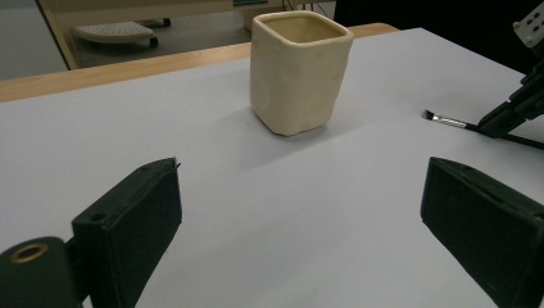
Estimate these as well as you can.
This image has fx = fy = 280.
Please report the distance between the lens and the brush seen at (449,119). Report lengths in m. 0.365 meters
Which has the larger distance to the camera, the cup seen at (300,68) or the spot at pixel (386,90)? the spot at pixel (386,90)
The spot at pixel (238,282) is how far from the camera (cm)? 19.6 centimeters
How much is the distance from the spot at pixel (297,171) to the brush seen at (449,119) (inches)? 9.3 inches
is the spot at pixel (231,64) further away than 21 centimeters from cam yes
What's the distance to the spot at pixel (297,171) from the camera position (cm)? 27.8 centimeters
